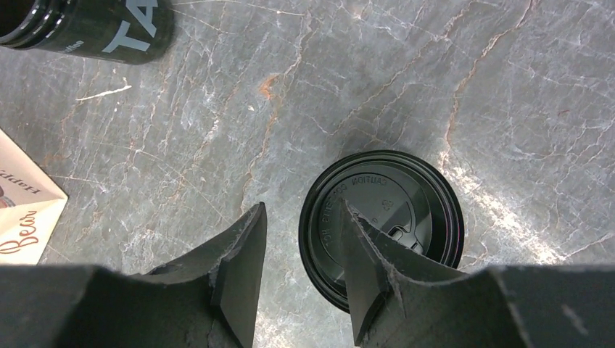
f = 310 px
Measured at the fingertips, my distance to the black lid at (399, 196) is 6.3 centimetres.
